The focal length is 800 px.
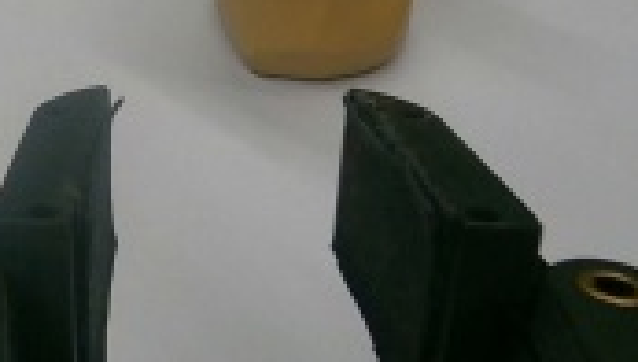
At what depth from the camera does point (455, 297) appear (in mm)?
79

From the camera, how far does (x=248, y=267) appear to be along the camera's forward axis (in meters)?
0.24

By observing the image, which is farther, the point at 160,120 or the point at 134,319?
the point at 160,120

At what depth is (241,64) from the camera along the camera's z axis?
0.971 feet

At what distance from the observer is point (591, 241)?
25.3 cm

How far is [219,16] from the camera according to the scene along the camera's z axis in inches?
11.52

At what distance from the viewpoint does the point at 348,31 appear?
27.3 centimetres

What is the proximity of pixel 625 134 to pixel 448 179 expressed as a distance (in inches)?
8.47

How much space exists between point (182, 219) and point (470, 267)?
180 mm

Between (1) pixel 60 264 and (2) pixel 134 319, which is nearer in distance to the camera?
(1) pixel 60 264

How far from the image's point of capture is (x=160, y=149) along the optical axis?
26.7 centimetres

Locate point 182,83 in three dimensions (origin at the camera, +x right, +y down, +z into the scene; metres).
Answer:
(-0.050, -0.036, 0.288)

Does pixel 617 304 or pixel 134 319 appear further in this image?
pixel 134 319

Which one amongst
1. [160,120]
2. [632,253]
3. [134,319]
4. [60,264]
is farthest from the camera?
[160,120]

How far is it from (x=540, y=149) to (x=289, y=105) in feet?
0.27

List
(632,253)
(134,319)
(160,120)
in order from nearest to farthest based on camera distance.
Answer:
(134,319), (632,253), (160,120)

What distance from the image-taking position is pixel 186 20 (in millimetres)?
312

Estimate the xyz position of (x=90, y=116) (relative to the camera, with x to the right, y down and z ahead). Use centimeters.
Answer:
(-2.8, -0.8, 9.4)

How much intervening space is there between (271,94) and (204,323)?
0.307ft

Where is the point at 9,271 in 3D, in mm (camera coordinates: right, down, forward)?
(-29, 9, 72)

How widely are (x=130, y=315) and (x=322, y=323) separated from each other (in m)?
0.05

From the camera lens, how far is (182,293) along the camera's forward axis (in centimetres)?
23.2

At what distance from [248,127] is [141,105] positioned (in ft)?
0.13
